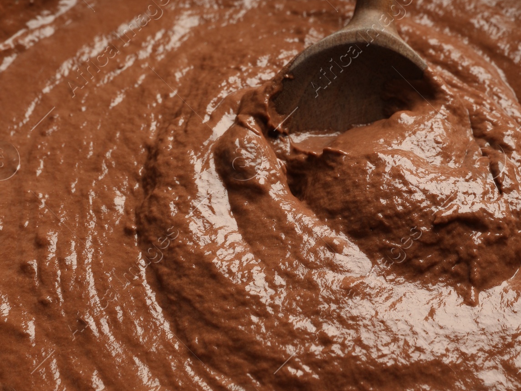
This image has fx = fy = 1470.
Estimate depth: the spoon bowl located at (346, 77). Round it. Answer: 18 inches.
